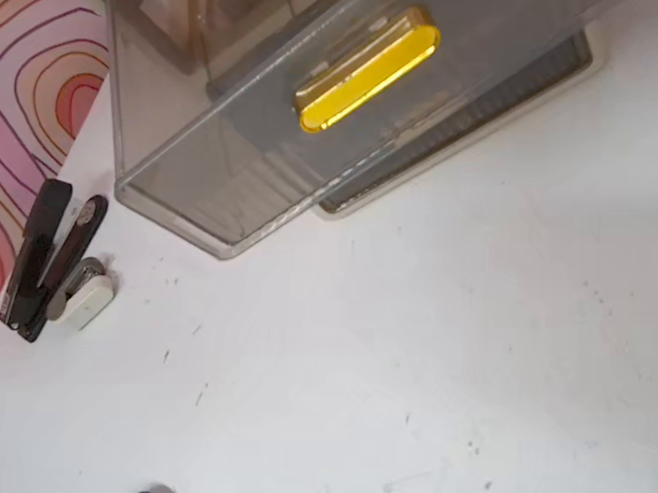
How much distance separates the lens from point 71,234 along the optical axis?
62.9 cm

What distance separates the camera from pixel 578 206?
1.162ft

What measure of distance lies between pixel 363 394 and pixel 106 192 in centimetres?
42.3

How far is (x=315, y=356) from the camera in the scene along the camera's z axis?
412 mm

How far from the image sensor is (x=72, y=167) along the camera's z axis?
2.431 feet

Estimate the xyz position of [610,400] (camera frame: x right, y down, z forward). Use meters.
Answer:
(0.136, 0.069, 0.305)

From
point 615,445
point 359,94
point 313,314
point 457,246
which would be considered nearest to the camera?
point 359,94

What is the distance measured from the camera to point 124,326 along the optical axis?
0.541 m

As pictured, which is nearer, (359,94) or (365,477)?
(359,94)

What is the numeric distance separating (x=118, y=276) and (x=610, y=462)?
17.63 inches

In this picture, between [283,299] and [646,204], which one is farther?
[283,299]

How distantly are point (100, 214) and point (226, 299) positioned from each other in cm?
23.4

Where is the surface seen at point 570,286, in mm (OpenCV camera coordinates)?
(131, 19, 339)

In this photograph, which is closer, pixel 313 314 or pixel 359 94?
pixel 359 94

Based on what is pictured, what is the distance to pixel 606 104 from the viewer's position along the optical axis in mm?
372

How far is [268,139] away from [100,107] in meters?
0.638

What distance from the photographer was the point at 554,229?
35.7 centimetres

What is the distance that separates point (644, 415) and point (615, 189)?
0.387 ft

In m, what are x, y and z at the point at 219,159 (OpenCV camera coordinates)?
(-0.042, -0.031, 0.218)

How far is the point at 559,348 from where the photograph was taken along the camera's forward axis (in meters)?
0.328

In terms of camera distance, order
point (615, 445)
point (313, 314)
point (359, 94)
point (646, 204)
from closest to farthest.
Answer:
point (359, 94) → point (615, 445) → point (646, 204) → point (313, 314)

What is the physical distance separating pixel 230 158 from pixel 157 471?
30.7 cm

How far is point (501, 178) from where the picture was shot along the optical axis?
1.282ft
